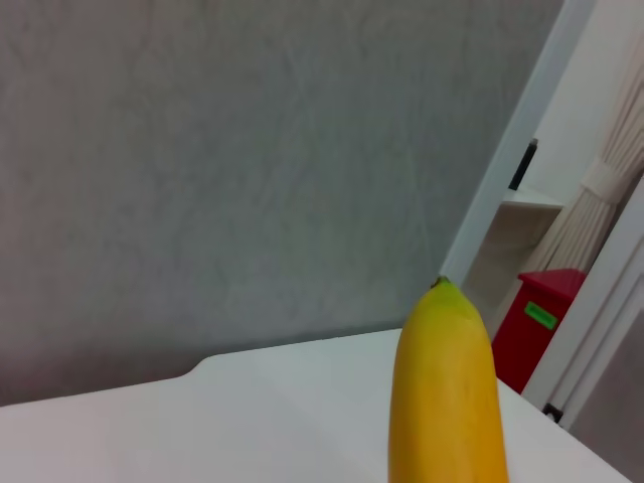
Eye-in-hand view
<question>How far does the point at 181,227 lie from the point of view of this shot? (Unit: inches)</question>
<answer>20.9 in</answer>
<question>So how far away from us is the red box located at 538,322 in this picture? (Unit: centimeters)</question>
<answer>162.6 cm</answer>
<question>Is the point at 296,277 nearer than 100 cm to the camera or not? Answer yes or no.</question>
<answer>yes</answer>
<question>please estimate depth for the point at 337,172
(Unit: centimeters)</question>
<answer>61.5 cm</answer>
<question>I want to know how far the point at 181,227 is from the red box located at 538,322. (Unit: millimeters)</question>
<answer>1320 mm</answer>
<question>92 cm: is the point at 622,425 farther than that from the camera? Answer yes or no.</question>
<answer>yes</answer>
